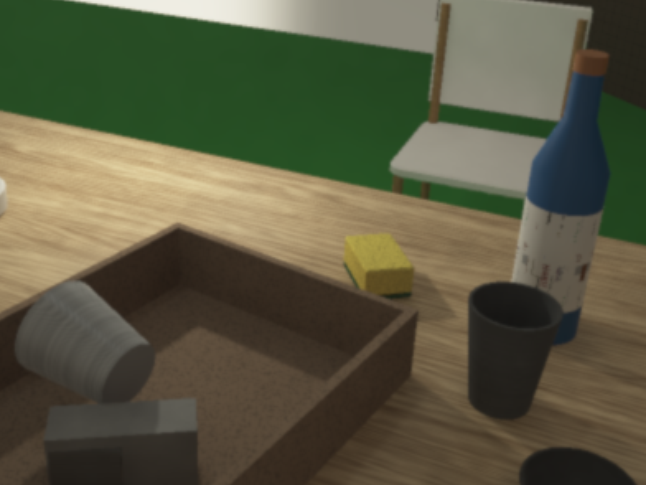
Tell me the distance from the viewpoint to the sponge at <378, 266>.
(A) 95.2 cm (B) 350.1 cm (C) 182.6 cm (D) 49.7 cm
A
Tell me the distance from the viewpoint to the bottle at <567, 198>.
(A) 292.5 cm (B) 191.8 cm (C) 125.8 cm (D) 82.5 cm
D
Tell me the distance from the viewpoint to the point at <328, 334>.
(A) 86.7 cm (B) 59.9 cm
A
